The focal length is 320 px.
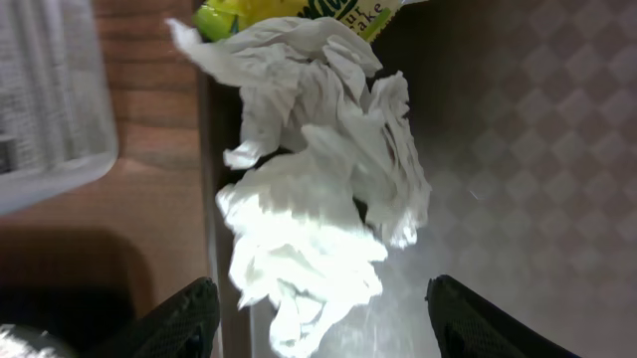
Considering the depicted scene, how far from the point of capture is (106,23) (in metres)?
0.141

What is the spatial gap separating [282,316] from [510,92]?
5.63 inches

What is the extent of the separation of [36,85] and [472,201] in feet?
0.605

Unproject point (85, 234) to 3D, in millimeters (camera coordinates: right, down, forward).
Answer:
(-120, 28, 163)

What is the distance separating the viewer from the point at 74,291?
0.560ft

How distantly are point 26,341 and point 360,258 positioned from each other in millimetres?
194

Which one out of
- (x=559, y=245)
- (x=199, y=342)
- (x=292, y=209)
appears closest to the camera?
(x=199, y=342)

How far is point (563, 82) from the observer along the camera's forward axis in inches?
5.50

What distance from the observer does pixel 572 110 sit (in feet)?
0.466

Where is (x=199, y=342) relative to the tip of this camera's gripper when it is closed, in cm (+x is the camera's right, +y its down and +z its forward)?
(-3.0, 0.9, -1.2)

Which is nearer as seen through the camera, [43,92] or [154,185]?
[43,92]

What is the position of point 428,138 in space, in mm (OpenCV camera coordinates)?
(49, -19, 147)

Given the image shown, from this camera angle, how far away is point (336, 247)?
121 millimetres

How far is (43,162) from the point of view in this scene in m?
0.118

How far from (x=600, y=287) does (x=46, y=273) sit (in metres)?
0.285

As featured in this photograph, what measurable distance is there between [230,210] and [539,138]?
0.454ft

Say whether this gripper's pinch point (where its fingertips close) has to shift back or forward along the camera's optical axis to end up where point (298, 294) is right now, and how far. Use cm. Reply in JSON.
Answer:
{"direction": "forward", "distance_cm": 4.9}

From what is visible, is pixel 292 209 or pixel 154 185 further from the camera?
pixel 154 185

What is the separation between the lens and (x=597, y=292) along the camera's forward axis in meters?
0.160

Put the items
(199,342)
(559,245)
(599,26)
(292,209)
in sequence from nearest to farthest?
(199,342), (292,209), (599,26), (559,245)

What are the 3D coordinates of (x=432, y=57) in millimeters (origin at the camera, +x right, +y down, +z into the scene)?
(48, -53, 139)

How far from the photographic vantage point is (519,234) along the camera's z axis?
15.5 centimetres

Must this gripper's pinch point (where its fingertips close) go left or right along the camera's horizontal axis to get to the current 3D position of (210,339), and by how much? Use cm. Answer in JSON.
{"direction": "left", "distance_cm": 3.0}

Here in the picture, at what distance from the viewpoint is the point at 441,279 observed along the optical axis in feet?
0.295

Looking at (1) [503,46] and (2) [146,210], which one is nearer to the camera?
(1) [503,46]

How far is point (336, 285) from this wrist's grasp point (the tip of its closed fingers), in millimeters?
43

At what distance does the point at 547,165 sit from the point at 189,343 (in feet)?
0.525
